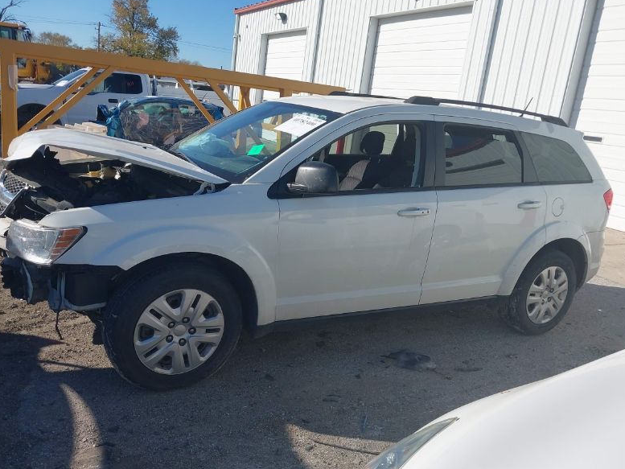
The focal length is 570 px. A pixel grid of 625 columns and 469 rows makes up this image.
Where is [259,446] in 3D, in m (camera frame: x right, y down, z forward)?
(-0.28, 1.10, 2.94)

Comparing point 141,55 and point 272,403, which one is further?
point 141,55

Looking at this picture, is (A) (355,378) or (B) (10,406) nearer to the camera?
(B) (10,406)

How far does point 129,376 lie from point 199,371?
403 millimetres

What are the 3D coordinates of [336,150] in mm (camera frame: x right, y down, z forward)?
(200, -690, 4668)

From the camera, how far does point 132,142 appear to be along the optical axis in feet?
13.9

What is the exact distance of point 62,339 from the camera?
12.8 ft

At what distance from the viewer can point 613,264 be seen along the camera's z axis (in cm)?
724

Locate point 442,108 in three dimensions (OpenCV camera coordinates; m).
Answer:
(0.97, -0.94, 4.21)

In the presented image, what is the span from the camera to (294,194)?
348 centimetres

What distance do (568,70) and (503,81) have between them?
49.4 inches

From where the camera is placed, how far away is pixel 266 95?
18.5m

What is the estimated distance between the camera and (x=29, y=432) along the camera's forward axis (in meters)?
2.87

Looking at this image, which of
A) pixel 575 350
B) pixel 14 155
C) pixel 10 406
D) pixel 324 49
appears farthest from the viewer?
pixel 324 49

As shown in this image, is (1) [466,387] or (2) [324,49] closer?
(1) [466,387]

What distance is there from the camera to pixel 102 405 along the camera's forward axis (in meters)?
3.17

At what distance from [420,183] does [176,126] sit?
788cm

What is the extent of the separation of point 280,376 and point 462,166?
6.54 ft

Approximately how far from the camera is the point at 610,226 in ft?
29.8

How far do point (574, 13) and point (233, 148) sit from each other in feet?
24.5

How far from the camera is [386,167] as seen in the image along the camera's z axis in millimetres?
4183

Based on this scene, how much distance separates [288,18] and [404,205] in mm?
14770

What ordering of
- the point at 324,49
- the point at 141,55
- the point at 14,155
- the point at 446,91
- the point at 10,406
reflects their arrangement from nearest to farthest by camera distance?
the point at 10,406 < the point at 14,155 < the point at 446,91 < the point at 324,49 < the point at 141,55
